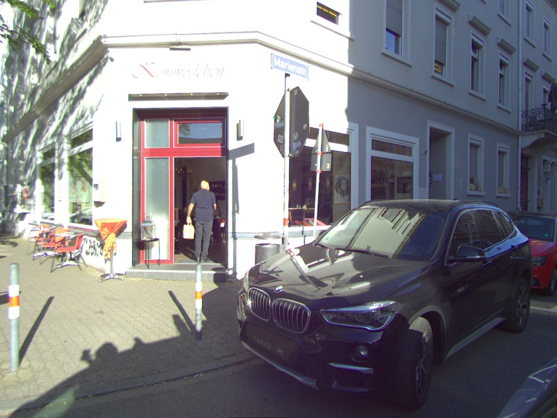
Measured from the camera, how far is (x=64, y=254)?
294 inches

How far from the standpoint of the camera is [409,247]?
212 inches

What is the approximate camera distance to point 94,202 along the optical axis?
291 inches

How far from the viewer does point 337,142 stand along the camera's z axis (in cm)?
903

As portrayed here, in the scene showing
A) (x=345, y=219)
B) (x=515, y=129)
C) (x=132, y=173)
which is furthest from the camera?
(x=515, y=129)

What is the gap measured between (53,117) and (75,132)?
2516 mm

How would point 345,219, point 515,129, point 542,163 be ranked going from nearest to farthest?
point 345,219 → point 515,129 → point 542,163

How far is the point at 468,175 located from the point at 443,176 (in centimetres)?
105

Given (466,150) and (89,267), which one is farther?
(466,150)

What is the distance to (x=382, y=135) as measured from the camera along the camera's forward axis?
30.6ft

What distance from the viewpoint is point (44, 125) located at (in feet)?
35.6

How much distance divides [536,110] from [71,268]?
66.3 ft

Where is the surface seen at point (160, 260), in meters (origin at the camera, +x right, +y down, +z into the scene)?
(-2.44, 1.02, 7.05)

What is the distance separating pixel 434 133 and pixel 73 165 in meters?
11.6

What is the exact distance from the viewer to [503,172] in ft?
49.2

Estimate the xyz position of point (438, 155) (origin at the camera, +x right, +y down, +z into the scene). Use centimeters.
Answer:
(559, -179, 1234)

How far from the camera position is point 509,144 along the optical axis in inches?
589

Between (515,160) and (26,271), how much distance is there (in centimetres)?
1795

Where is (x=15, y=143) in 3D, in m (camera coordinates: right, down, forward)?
(-11.81, -2.82, 14.95)

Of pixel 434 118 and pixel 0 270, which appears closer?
pixel 0 270

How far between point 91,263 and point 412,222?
21.7 feet

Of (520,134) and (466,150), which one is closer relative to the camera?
(466,150)

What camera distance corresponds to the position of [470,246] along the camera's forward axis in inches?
144
